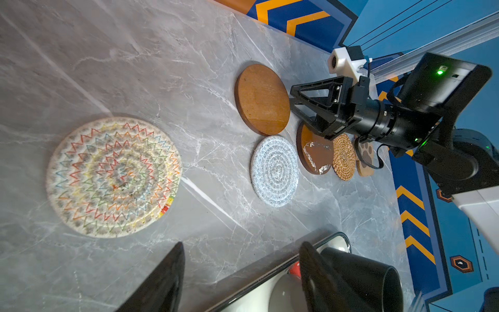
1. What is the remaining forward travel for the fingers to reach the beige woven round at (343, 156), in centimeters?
Roughly 30.1 cm.
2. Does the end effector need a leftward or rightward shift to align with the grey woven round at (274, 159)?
Right.
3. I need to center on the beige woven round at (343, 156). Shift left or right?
Right.
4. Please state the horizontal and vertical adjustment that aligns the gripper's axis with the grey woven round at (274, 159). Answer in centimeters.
Right: 5.3 cm; down: 4.7 cm.
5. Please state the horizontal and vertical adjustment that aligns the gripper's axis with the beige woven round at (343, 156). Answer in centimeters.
Right: 24.2 cm; down: 10.4 cm.
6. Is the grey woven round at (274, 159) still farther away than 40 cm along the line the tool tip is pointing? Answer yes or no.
No.
